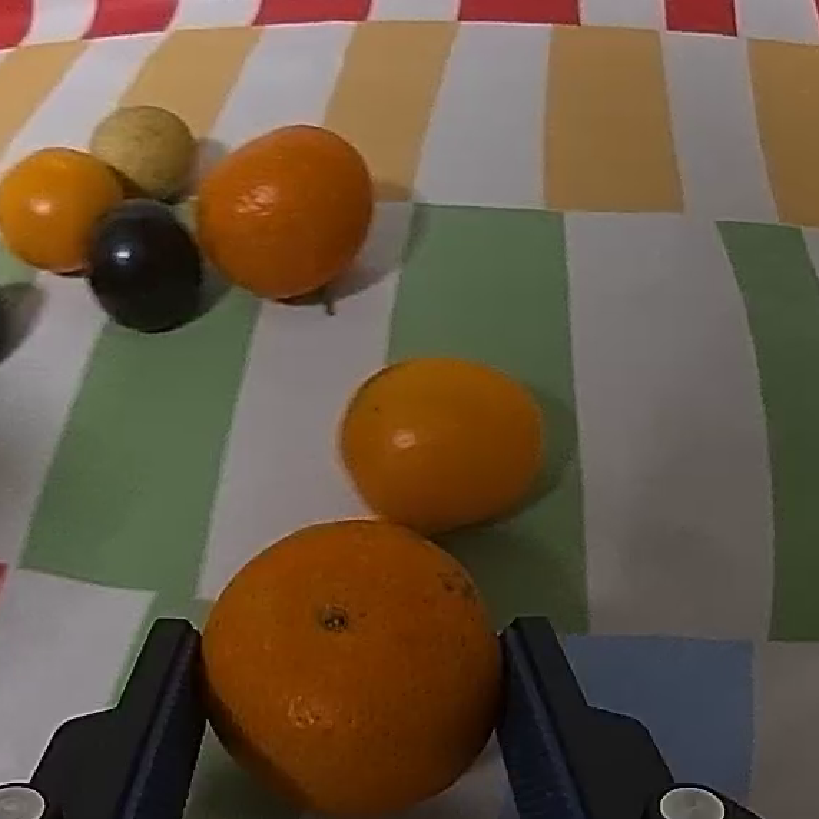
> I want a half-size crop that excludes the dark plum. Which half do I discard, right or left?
left
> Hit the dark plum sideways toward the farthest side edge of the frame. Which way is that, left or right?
right
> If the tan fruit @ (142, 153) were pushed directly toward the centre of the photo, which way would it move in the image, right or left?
right
